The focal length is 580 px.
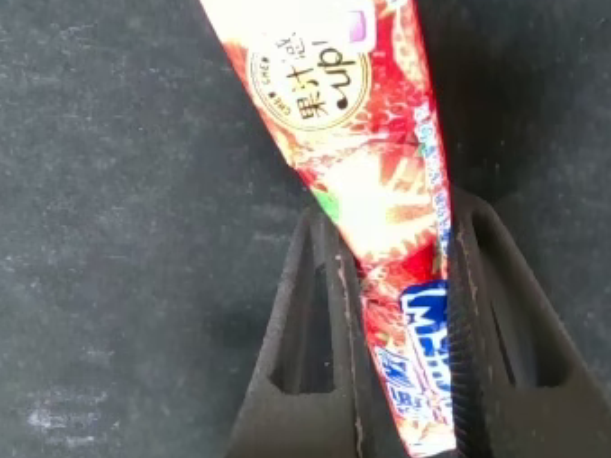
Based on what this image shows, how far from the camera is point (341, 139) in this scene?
0.290ft

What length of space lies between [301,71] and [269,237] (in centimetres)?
4.2

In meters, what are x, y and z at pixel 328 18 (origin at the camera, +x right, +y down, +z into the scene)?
(0.003, -0.028, 0.078)

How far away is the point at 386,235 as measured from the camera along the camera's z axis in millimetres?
99

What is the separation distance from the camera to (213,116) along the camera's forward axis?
10.2 cm

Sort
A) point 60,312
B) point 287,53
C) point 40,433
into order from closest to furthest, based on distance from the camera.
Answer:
point 287,53 → point 60,312 → point 40,433

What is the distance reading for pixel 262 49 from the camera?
0.081 metres

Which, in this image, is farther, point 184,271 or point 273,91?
point 184,271

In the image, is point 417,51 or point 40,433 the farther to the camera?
point 40,433

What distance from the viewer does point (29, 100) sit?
3.90 inches

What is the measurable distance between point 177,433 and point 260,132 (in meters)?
0.084

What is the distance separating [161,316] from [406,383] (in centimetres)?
5.4

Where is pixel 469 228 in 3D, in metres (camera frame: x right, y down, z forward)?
(0.029, 0.000, 0.100)

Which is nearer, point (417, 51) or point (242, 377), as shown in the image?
point (417, 51)

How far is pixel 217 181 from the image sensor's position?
10.8 cm

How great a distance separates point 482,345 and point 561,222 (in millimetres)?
48

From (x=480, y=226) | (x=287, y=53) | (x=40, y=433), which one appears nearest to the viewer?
(x=287, y=53)

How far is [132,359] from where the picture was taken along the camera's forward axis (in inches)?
5.21

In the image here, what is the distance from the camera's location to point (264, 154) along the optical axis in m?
0.106

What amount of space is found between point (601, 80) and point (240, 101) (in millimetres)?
63

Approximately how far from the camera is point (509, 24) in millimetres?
94

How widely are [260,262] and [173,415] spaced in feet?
0.166

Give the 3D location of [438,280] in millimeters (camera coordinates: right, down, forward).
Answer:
(25, 10, 107)
